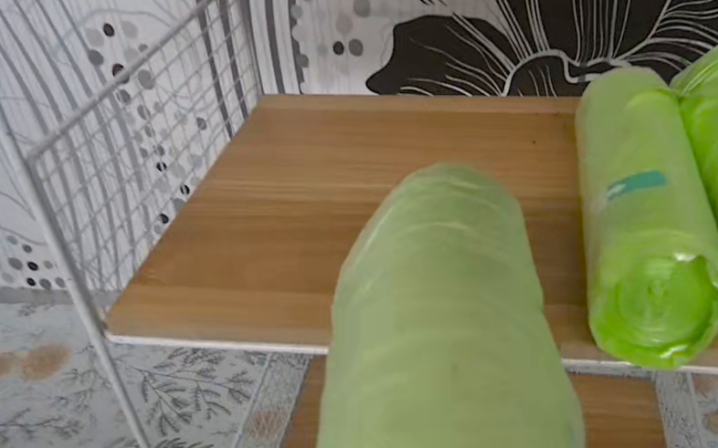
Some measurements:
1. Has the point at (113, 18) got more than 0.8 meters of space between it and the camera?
no
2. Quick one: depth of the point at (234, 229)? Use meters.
0.297 meters
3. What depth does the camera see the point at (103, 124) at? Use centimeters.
56.2 centimeters
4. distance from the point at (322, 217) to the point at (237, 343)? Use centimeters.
7.1 centimeters
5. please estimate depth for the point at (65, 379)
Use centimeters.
58.0 centimeters
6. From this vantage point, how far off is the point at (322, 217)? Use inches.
11.6 inches
